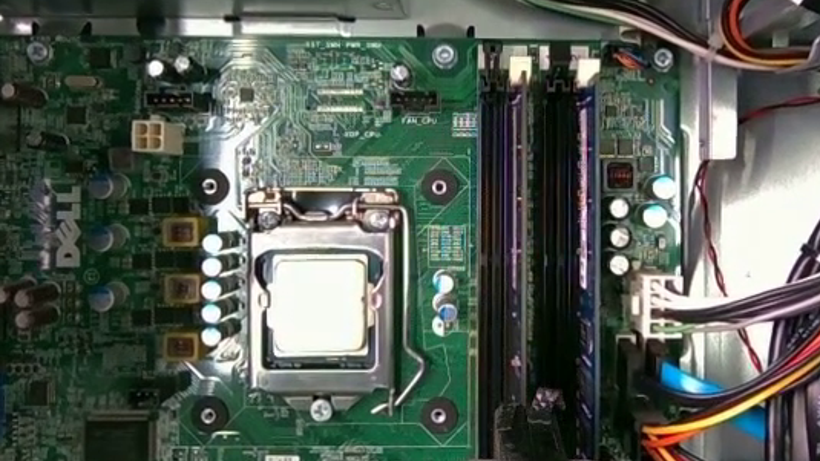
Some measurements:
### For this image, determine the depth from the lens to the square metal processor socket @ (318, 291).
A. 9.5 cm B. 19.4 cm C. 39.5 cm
B

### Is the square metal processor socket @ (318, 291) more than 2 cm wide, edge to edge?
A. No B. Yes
B

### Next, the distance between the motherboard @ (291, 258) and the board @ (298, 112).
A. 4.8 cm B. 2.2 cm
A

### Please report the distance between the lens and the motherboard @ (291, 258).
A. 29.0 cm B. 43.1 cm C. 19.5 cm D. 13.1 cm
C

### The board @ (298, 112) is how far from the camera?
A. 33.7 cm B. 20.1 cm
B

